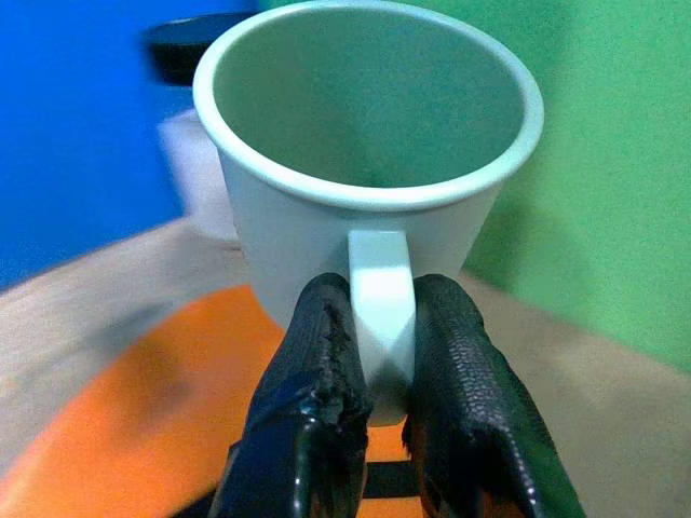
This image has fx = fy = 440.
whether the spot at pixel (644, 231) is farther from the viewer than the mug @ (367, 163)
(Y/N)
Answer: Y
closer to camera: the spot at pixel (198, 109) or the spot at pixel (636, 403)?
Answer: The spot at pixel (198, 109)
Find the distance between the spot at pixel (417, 391) and the camera. In millimetres, please.
Answer: 72 millimeters
Using depth, how far is the mug @ (367, 163) from the spot at pixel (311, 324) in millimetres?
Answer: 106 millimeters
